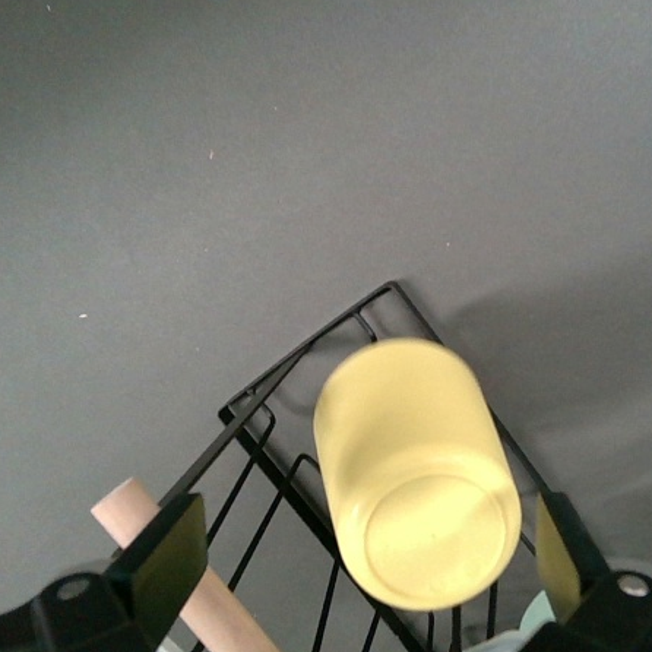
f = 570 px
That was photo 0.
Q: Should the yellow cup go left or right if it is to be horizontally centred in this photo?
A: left
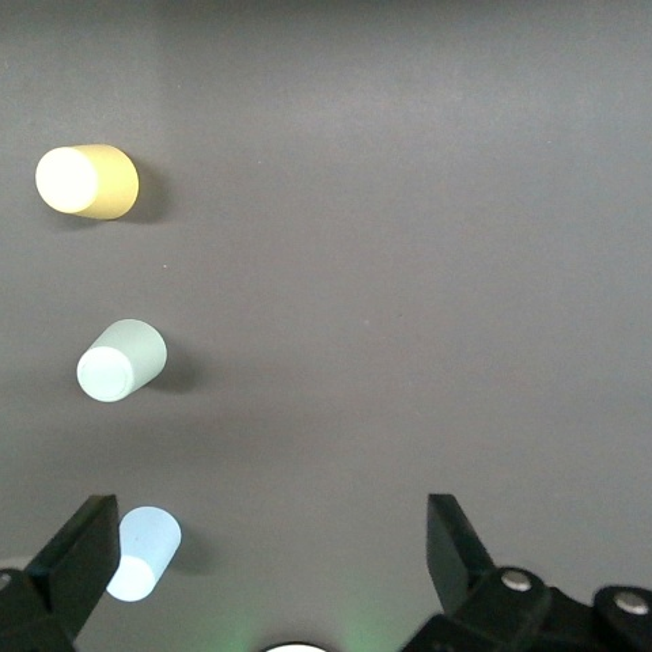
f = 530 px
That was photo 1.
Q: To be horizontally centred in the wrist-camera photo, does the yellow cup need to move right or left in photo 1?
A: right
